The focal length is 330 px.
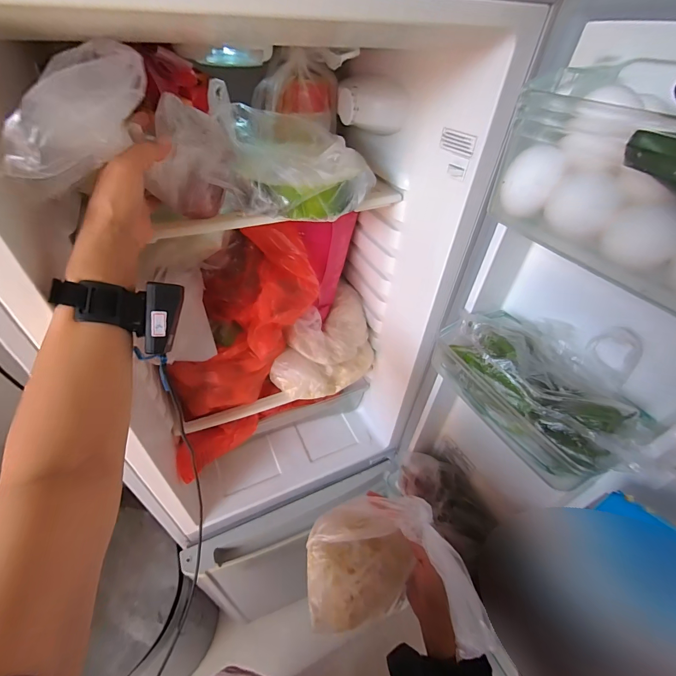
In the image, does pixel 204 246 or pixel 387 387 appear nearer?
pixel 204 246

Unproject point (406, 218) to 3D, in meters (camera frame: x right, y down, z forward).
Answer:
(0.102, -0.179, 0.511)

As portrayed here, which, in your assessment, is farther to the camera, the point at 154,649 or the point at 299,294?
the point at 154,649

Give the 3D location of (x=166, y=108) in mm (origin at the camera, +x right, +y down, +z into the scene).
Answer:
(-183, -244, 353)

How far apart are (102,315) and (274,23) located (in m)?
0.34

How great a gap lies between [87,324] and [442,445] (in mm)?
583

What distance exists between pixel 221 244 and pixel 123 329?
25.0 cm

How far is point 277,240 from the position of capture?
1.683 feet

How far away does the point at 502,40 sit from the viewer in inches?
12.73

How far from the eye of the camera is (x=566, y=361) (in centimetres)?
35.2

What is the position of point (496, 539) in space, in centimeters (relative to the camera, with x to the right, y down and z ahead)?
(25.1, 32.0, 53.6)

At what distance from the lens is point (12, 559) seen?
0.18m

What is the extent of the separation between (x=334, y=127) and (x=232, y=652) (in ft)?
4.63

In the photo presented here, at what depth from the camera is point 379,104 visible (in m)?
0.47

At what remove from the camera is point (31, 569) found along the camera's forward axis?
18.2 cm

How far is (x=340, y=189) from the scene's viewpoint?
411mm

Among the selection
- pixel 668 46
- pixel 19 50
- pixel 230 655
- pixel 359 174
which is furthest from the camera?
pixel 230 655

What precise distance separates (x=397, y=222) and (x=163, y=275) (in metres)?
0.36

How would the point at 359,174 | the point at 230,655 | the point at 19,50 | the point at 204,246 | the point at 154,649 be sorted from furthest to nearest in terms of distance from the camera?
the point at 230,655
the point at 154,649
the point at 204,246
the point at 359,174
the point at 19,50

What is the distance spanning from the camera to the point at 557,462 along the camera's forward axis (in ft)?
0.98

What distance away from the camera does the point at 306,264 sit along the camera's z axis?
0.53m

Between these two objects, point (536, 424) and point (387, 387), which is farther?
point (387, 387)

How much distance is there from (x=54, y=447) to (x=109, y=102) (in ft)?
0.86
